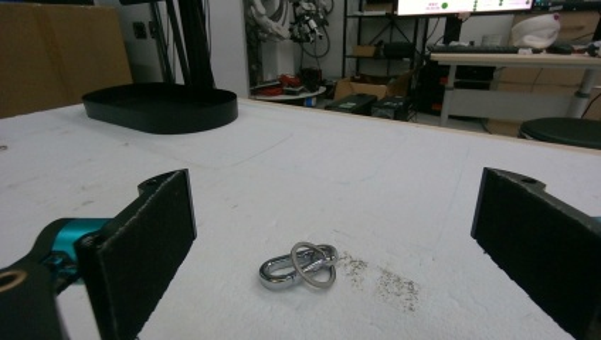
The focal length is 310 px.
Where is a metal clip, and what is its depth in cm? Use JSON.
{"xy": [316, 258], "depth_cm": 18.4}
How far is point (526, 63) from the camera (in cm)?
114.7
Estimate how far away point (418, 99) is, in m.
2.738
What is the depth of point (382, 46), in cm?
302.6
